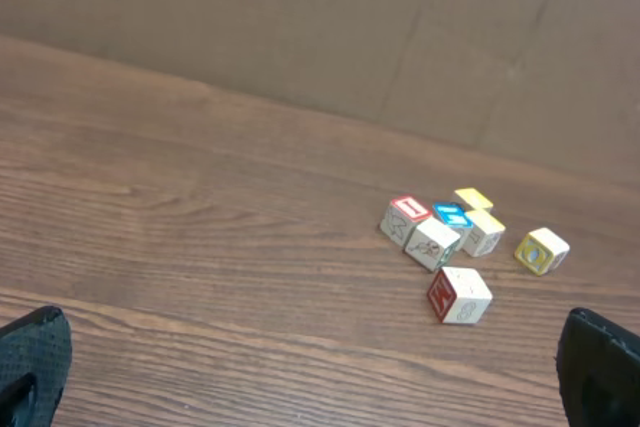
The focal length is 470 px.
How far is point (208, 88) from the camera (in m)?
0.595
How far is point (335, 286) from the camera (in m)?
0.352
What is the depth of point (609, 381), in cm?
7.4
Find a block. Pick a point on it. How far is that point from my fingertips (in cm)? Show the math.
Where the fingertips would meet: at (302, 334), depth ≈ 9.5 cm
Block: at (457, 295), depth ≈ 33.4 cm
Ahead = object depth - fingertip depth = 33.4 - 9.5 = 23.9 cm
Right of the fingertips ≈ 10.9 cm
Down from the fingertips ≈ 5.6 cm
Straight-line distance = √(ahead² + right² + down²) = √(23.9² + 10.9² + 5.6²) = 26.9 cm
